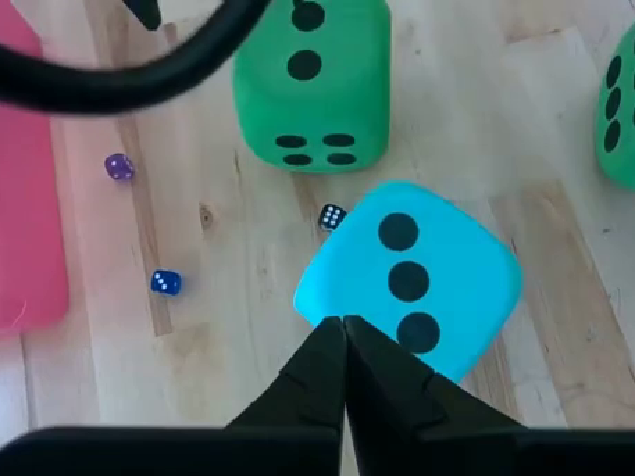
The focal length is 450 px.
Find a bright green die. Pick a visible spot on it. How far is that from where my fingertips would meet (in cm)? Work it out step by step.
Where the fingertips would meet: pixel (344, 332), depth ≈ 11.0 cm
Bright green die: pixel (313, 67), depth ≈ 21.4 cm
Ahead = object depth − fingertip depth = 21.4 − 11.0 = 10.4 cm
Right of the fingertips ≈ -0.5 cm
Down from the fingertips ≈ -10.8 cm
Total distance = √(ahead² + right² + down²) = √(10.4² + (-0.5)² + (-10.8)²) = 15.0 cm
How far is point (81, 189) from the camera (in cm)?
31.2
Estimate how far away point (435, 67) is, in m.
0.288
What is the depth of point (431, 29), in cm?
29.3
